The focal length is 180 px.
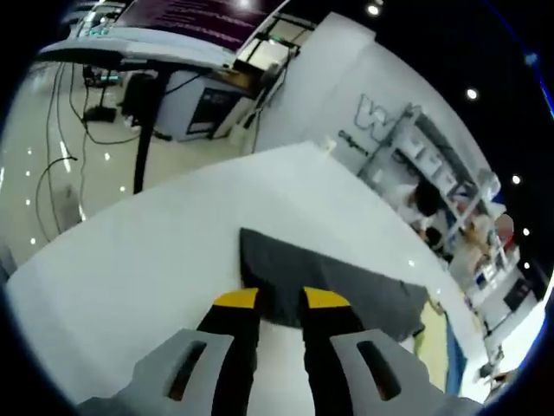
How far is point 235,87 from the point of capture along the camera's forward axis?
1.64m

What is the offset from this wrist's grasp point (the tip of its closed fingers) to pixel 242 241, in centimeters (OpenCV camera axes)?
(-3.4, -2.0, 4.5)

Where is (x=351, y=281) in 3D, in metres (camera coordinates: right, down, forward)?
(0.091, 0.093, 0.214)

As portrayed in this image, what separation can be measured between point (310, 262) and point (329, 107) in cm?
250.6

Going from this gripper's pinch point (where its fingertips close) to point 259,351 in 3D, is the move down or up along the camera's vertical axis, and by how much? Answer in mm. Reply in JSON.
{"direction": "down", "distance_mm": 47}

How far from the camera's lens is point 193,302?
102 mm

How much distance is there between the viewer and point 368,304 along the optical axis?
0.19 metres

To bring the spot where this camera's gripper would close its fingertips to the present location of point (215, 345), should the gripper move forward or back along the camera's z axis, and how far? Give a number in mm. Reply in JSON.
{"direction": "back", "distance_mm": 72}

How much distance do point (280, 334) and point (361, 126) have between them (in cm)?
268.2

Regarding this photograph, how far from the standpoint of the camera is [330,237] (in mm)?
272

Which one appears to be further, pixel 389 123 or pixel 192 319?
pixel 389 123

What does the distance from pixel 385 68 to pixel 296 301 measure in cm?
298.6

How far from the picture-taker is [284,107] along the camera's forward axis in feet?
7.12

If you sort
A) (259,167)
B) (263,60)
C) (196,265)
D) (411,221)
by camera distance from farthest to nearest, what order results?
(263,60) → (411,221) → (259,167) → (196,265)

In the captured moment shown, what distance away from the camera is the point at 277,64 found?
1.82 m

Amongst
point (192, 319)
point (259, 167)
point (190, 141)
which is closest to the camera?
point (192, 319)

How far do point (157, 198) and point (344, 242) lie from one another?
268mm

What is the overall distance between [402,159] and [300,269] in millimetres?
2656

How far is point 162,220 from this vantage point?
134 mm

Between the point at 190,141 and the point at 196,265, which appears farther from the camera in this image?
the point at 190,141

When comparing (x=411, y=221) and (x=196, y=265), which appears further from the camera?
(x=411, y=221)

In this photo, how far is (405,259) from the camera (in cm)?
42.4

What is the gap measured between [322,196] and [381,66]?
2.74m

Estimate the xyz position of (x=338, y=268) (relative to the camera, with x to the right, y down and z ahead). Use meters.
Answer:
(0.074, 0.076, 0.222)

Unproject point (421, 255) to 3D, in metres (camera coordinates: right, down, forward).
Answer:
(0.628, 0.206, 0.631)

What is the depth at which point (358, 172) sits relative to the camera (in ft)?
8.08

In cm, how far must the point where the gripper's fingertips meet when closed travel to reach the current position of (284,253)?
6.4
